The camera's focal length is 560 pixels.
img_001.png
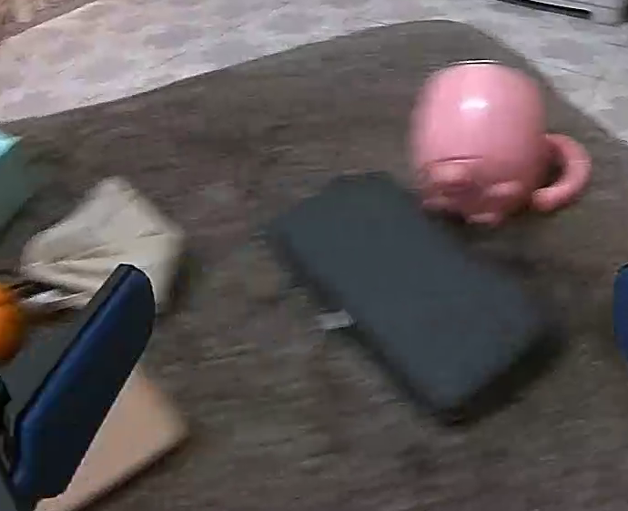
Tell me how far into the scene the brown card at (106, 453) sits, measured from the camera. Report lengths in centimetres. 22.9 centimeters
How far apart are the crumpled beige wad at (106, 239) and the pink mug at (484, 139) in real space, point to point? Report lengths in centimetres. 21.1 centimeters
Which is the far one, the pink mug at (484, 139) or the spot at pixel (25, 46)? the spot at pixel (25, 46)
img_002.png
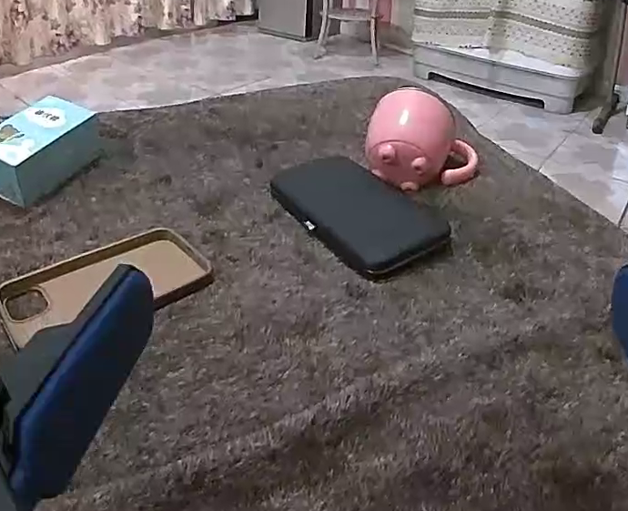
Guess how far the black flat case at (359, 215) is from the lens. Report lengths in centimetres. 43.0 centimeters
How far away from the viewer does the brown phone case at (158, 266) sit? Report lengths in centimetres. 39.7 centimeters
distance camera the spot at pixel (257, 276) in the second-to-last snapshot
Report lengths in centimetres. 30.1 centimeters
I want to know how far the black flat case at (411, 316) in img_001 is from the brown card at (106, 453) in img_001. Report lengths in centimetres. 15.2 centimeters
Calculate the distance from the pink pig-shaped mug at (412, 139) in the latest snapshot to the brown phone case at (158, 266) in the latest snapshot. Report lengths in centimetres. 23.2 centimeters
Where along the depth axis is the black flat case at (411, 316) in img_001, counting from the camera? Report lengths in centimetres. 25.6 centimeters
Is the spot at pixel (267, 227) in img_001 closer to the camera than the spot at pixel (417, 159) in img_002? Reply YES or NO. YES
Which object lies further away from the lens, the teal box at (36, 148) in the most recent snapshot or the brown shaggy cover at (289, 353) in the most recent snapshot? the teal box
